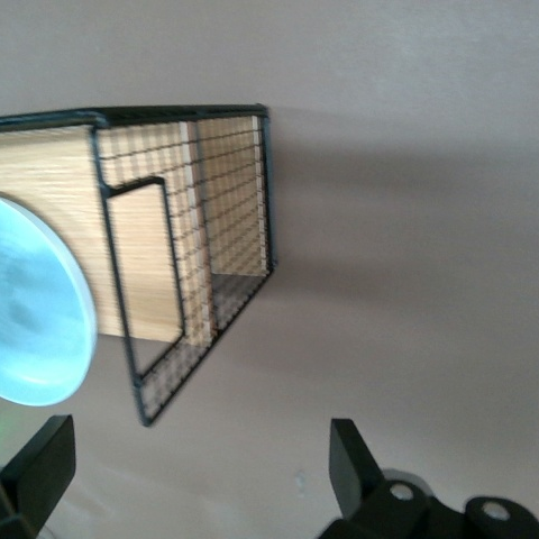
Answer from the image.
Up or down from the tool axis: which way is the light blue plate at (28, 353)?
down
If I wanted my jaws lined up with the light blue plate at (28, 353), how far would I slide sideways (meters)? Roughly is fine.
left by 0.16 meters
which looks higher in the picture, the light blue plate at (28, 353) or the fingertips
the light blue plate at (28, 353)
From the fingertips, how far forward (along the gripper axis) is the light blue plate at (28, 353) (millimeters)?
205 millimeters
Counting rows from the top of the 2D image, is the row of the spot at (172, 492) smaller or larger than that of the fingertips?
larger
